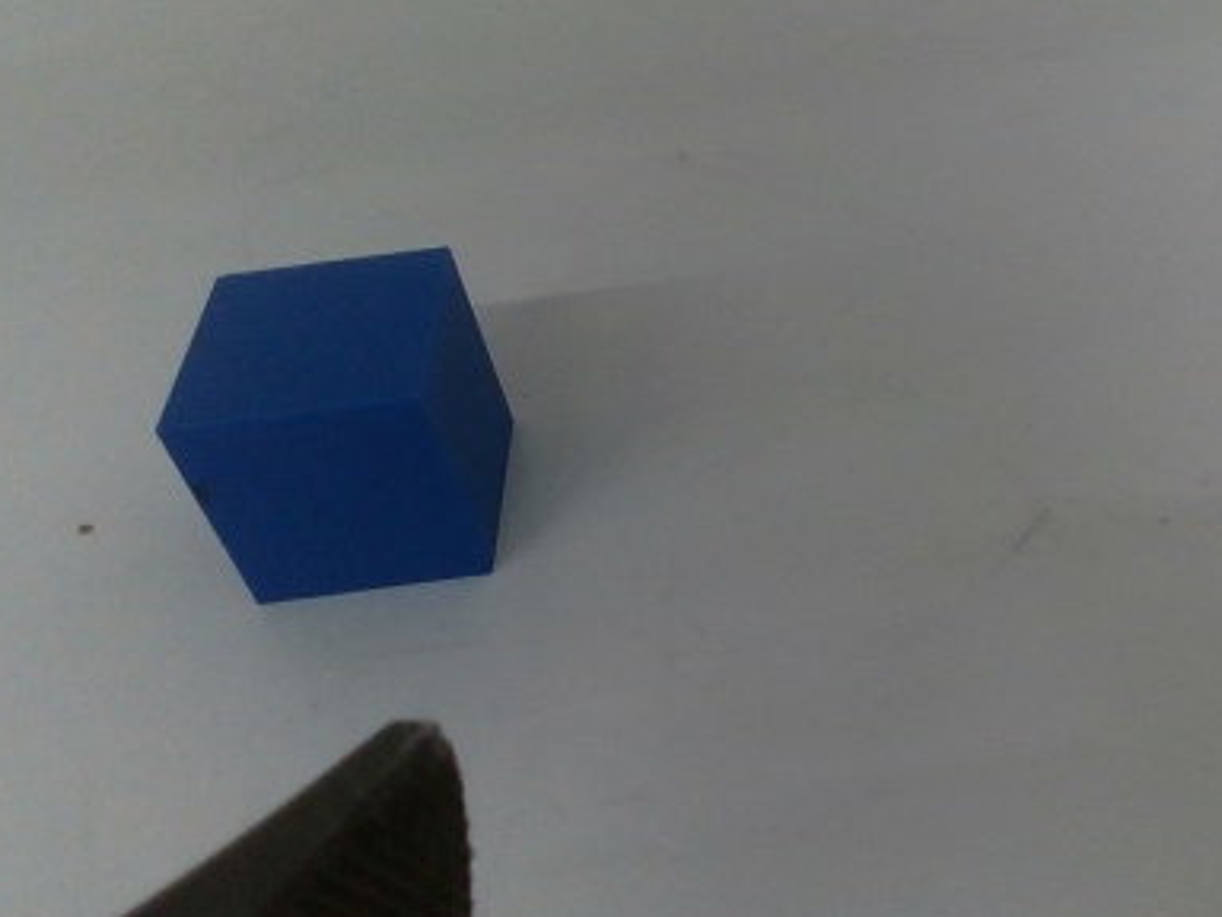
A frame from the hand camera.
How wide is the blue cube from the gripper's point of view? Answer in a sentence.
=> I'd put it at 7.5cm.
